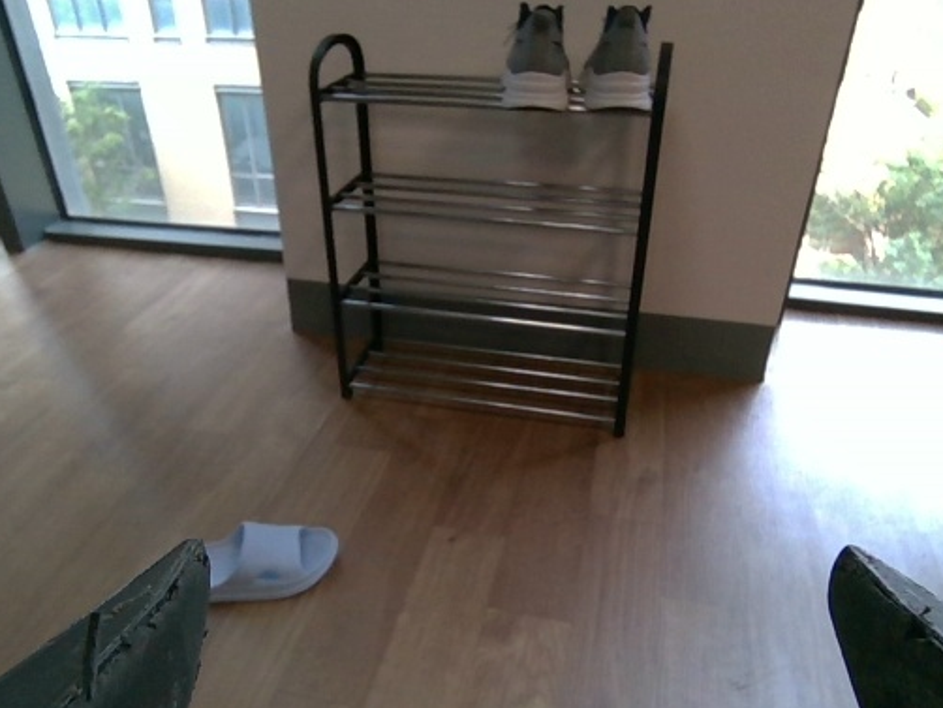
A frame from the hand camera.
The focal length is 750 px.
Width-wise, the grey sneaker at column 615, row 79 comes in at 8 cm.
